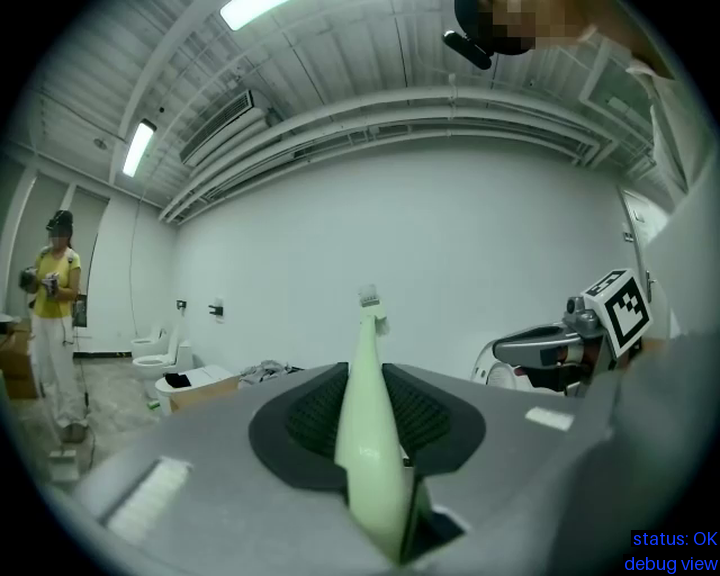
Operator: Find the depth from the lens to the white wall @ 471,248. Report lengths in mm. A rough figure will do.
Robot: Roughly 993 millimetres from the viewpoint.
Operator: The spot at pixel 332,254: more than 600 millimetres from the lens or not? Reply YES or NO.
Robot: YES
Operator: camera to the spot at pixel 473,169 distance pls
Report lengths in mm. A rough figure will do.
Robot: Roughly 1054 millimetres.
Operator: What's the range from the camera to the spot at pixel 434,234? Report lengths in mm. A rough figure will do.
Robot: Close to 1064 millimetres.
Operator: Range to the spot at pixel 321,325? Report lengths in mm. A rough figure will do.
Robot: 1159 millimetres or so.
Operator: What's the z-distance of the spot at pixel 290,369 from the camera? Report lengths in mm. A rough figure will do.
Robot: Depth: 1135 millimetres.
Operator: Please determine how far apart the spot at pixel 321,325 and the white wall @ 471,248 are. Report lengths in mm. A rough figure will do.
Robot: Roughly 1150 millimetres.
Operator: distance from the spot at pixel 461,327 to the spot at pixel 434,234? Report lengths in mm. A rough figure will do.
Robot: 626 millimetres or so.
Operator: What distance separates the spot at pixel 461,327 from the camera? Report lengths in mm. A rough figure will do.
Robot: Its depth is about 940 millimetres.
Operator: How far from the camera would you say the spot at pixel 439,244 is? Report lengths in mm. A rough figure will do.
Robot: It's 1048 millimetres away.
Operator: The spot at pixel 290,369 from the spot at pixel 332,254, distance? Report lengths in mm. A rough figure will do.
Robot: ~911 millimetres
